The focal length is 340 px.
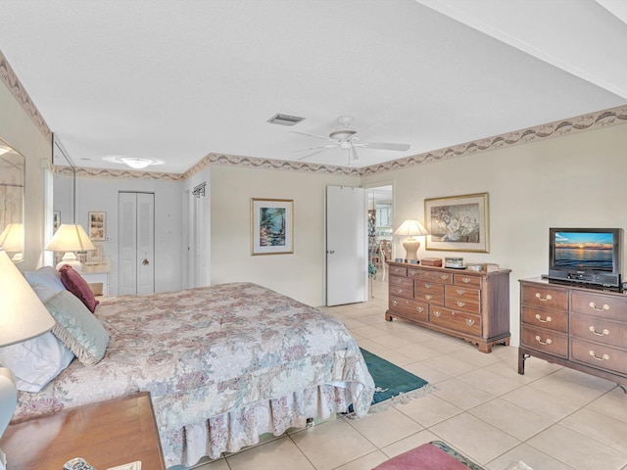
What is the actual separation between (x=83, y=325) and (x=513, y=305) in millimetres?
4144

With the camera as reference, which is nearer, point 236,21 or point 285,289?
point 236,21

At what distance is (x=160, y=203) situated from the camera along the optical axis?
6.56 metres

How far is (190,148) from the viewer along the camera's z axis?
4.57 m

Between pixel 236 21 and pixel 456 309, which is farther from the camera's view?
pixel 456 309

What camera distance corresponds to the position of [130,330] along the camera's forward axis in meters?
2.22

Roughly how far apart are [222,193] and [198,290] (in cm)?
188

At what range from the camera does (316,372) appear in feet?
7.31

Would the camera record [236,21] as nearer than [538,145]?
Yes

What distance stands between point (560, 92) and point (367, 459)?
3.02 metres

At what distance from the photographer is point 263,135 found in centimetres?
395

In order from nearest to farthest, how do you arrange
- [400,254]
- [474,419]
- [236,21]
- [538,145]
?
[236,21], [474,419], [538,145], [400,254]

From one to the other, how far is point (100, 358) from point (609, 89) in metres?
2.85

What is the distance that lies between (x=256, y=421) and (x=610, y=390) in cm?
296

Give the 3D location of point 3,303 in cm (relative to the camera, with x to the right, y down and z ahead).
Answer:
(-91, 20, 101)

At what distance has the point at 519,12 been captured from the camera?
1298mm

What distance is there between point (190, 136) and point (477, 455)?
3.95m

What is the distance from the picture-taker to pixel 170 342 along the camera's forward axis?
6.59 ft

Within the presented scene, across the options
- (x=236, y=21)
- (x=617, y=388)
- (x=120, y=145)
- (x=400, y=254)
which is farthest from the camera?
(x=400, y=254)

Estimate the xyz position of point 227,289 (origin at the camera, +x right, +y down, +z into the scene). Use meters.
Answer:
(-0.88, 0.56, 3.55)

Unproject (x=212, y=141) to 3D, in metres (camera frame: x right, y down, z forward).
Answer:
(-1.24, -1.15, 4.23)

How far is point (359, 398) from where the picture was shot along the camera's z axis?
233cm

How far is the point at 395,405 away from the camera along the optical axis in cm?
267
